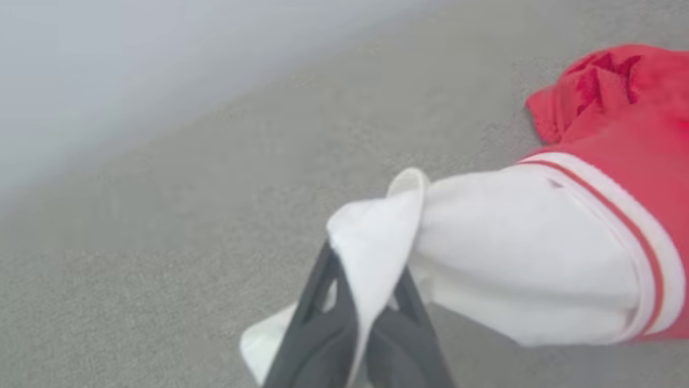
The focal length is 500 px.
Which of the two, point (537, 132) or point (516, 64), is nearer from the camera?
point (537, 132)

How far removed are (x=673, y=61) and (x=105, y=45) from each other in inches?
21.88

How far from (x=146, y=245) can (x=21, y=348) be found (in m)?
0.110

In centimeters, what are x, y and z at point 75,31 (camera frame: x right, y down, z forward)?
(-28.5, -17.2, 54.2)

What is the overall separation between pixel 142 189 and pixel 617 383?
382mm

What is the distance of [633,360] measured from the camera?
271 millimetres

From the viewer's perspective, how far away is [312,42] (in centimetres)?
67.0

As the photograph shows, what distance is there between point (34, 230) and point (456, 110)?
0.371 meters

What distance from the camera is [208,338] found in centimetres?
33.0

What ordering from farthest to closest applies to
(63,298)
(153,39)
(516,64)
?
(153,39) → (516,64) → (63,298)

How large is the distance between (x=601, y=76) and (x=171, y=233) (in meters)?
0.343

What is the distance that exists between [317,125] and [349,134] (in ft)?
0.111

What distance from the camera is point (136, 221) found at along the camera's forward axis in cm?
40.8

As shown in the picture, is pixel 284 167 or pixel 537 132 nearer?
pixel 537 132

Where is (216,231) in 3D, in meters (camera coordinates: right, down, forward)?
(-0.097, 0.028, 0.381)

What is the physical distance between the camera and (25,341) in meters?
0.363

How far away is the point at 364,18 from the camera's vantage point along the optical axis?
2.216 feet

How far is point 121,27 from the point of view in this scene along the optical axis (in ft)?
1.831

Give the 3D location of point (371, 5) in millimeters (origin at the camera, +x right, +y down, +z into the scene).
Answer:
(36, -252, 667)

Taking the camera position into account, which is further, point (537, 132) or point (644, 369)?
point (537, 132)

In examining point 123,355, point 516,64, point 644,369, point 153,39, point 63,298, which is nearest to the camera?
point 644,369

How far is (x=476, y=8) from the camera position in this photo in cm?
48.4

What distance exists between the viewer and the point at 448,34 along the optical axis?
46.6 cm
